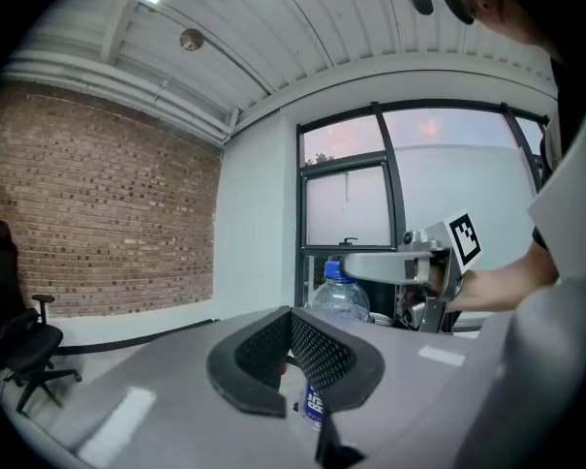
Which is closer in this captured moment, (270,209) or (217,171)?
(270,209)

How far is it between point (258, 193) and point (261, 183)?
0.349ft

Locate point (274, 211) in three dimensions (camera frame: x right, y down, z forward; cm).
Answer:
(-17.0, -21.2, 132.9)

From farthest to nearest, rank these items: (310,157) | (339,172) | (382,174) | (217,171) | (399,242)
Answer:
1. (217,171)
2. (310,157)
3. (339,172)
4. (382,174)
5. (399,242)

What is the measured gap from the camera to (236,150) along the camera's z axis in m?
1.77

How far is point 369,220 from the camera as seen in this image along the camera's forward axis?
1190mm

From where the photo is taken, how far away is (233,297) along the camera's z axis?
153.3 cm

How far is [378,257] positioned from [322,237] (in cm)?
127.9

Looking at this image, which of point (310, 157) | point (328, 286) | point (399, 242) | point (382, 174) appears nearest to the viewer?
point (328, 286)

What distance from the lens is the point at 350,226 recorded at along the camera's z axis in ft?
4.18

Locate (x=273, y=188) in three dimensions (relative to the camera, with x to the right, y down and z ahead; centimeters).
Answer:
(-18.5, -44.5, 136.1)

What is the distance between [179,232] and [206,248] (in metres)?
0.41

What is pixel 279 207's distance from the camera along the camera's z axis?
129.8cm

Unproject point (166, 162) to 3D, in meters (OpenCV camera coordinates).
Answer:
(-1.435, -0.833, 1.233)

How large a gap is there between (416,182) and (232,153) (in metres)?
2.16

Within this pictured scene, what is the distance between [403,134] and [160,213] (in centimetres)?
257.7

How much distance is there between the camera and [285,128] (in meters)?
1.36

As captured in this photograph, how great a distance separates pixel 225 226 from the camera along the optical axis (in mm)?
1710

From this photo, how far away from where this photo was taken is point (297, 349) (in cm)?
9.2

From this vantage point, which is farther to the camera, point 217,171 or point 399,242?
point 217,171

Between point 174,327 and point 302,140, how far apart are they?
8.760 ft

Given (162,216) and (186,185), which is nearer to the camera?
(162,216)

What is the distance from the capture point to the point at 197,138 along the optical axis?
1534 millimetres
